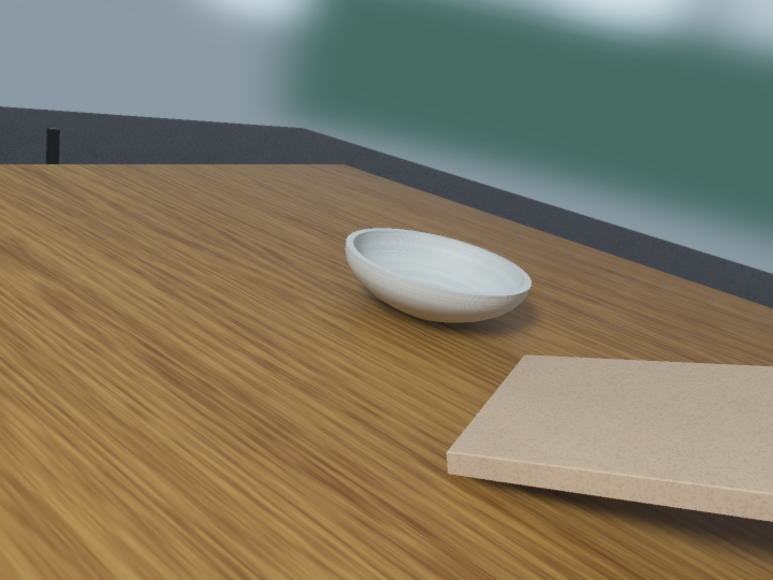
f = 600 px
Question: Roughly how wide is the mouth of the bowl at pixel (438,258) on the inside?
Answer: 103 millimetres

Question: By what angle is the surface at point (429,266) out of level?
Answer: 39°

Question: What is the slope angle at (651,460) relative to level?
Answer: 20°

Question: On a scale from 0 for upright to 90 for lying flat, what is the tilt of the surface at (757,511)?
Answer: 0°

